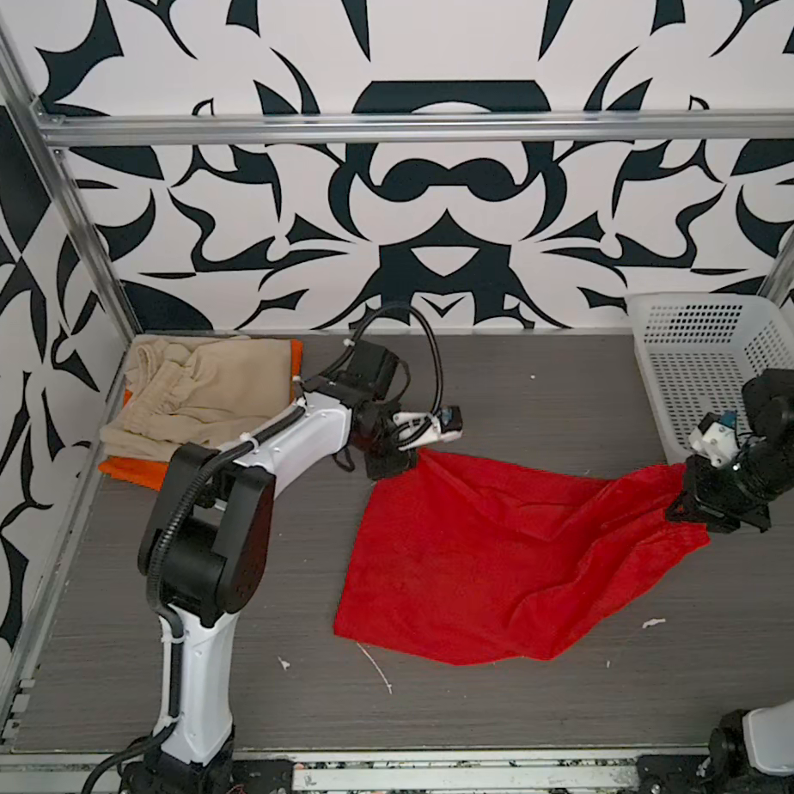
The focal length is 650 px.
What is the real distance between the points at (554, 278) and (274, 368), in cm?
53.5
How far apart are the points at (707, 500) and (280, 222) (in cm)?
78.8
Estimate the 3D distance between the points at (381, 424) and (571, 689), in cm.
42.0
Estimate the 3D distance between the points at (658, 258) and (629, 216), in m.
0.116
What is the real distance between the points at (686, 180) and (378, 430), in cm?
65.7
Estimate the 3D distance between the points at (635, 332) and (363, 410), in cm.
58.1
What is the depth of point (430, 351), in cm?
86.9
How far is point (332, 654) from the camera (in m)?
0.860
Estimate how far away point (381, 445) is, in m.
0.865
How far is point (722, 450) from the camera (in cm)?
78.8
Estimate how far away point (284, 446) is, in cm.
61.8
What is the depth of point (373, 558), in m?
0.922
